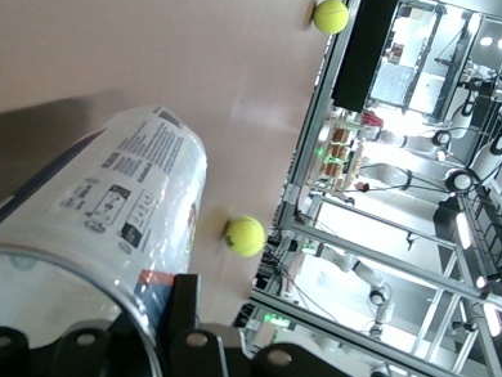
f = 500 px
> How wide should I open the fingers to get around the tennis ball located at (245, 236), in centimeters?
roughly 6.7 cm
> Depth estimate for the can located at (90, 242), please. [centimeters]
roughly 13.9 cm
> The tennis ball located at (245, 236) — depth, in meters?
roughly 0.830 m
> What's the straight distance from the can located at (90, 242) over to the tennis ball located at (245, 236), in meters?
roughly 0.713 m
